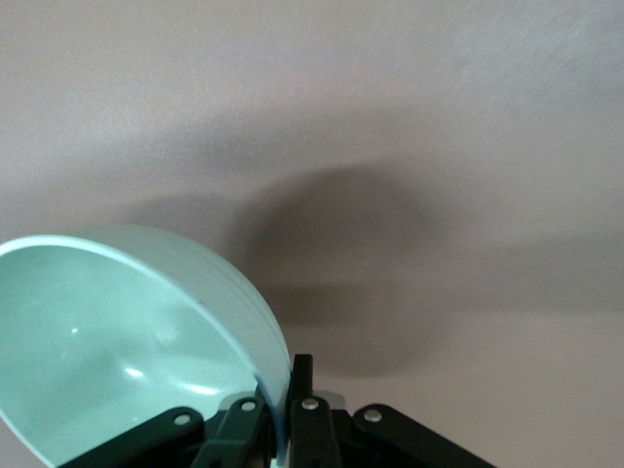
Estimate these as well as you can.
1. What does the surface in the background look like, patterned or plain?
Plain, with soft shadows
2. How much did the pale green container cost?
I can't tell its price from the photo.
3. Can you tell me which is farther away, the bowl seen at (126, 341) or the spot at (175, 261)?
The bowl seen at (126, 341)
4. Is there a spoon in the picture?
No, there is no spoon in view.
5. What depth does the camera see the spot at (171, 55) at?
Approx. 20.3 cm
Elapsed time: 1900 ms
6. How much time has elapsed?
1900 ms have elapsed.
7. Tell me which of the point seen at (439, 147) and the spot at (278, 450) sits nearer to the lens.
The spot at (278, 450)
